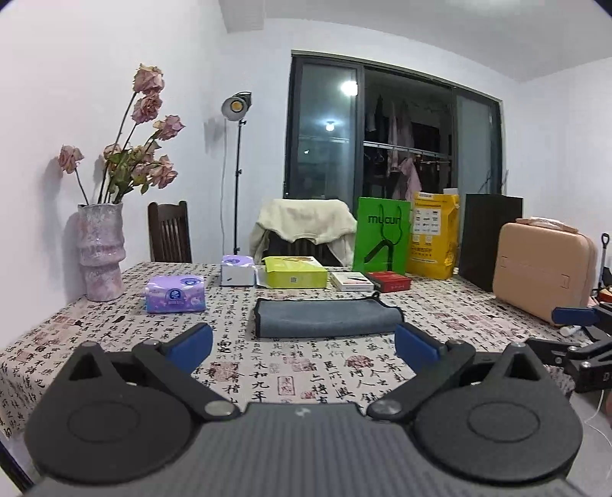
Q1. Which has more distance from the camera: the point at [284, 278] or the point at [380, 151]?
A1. the point at [380, 151]

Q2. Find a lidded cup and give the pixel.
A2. can't see any lidded cup

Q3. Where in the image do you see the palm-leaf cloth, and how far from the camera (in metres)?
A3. can't see any palm-leaf cloth

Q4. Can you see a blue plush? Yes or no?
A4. no

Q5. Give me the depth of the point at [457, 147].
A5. 2.44 m

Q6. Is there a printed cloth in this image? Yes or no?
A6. yes

